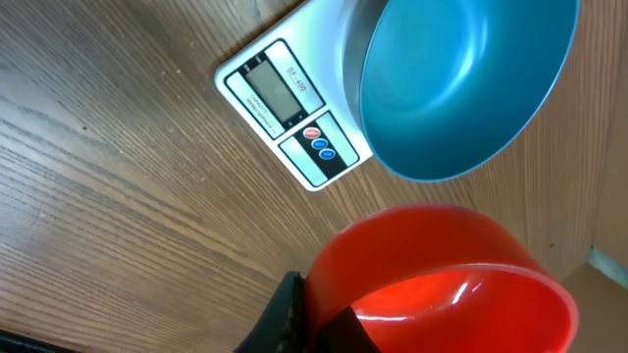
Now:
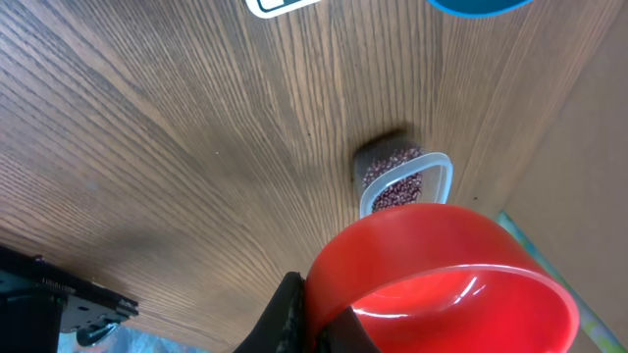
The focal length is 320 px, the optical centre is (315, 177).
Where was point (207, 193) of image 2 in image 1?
hidden
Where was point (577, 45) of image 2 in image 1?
[591, 102]
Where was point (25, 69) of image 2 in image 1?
[179, 262]
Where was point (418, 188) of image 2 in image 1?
hidden
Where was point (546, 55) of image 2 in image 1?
[562, 120]
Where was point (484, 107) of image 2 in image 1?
[520, 175]
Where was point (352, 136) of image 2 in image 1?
hidden
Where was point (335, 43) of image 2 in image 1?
[371, 181]
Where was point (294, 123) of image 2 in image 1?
hidden
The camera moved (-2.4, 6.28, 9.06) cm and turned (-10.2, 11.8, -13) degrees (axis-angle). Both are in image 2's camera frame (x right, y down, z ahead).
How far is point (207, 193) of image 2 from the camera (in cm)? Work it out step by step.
Same point in image 1: hidden, so can't triangulate
Depth by eye ≈ 36.0 cm
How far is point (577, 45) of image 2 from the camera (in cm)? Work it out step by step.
Same point in image 1: (591, 102)
Lens distortion: small
Without the rotation = (591, 102) rotated by (10.2, -11.8, 13) degrees = (514, 107)
Shift in x = 514 - 577 = -63 px
Pixels from centre = 514 - 315 = 199 px
Depth = (focal length * move right - pixels from centre * move ahead) / shift = (320 * (-2.4) - 199 * 9.06) / (-63) = (-768 - 1802.94) / (-63) = -2570.94 / (-63) = 40.8 cm
